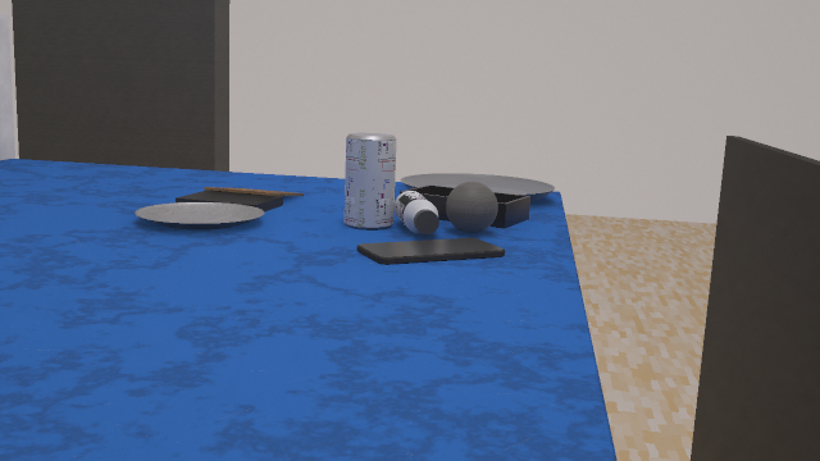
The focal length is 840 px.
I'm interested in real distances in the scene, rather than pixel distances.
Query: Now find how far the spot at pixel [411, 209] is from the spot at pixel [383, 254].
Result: 157mm
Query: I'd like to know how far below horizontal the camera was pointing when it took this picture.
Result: 11°
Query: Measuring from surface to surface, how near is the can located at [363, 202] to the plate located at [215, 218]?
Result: 104mm
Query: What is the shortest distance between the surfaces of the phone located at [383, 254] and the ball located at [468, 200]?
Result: 44mm
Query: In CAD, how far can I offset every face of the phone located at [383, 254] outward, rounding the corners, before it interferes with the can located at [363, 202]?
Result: 104mm
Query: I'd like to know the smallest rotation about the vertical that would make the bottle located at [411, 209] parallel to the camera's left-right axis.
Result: 80°
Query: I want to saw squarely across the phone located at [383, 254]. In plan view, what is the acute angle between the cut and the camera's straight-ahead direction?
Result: 25°
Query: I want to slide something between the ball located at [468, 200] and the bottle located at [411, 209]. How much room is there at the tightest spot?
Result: 14mm
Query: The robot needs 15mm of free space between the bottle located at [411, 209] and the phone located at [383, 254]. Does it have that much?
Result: yes
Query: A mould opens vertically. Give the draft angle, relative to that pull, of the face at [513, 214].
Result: 0°
